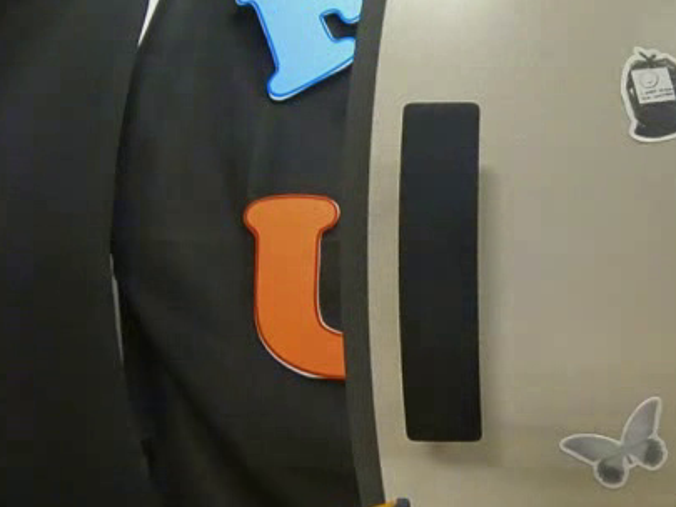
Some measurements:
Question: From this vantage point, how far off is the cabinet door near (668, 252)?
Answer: Its depth is about 20.2 centimetres.

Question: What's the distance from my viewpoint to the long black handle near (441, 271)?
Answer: The depth is 22.2 centimetres.

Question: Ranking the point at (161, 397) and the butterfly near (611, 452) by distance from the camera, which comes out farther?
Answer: It's the point at (161, 397).

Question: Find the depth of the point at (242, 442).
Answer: That's 82.6 centimetres.

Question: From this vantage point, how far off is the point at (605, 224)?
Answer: Maybe 21.4 centimetres.

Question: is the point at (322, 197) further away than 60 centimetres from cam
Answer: Yes.

